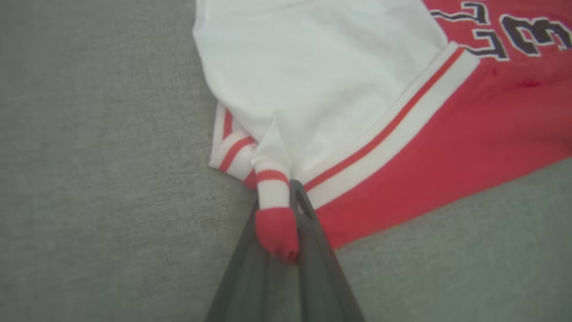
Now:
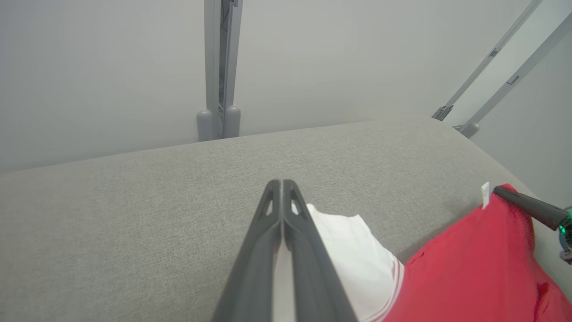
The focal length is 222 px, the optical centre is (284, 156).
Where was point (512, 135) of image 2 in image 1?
out of view
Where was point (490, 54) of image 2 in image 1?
out of view
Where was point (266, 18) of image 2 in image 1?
out of view
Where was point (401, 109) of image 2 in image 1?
out of view
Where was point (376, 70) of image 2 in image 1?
out of view
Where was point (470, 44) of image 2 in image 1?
out of view
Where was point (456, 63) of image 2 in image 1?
out of view
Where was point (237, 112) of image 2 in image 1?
out of view
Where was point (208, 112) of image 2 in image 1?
out of view
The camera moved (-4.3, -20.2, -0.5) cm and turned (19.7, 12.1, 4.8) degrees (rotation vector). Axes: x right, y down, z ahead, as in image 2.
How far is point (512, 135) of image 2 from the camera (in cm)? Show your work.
In image 1: out of view, so can't triangulate
Estimated depth ≈ 82.2 cm
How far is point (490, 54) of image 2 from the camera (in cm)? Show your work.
In image 1: out of view, so can't triangulate
Estimated depth ≈ 84.4 cm
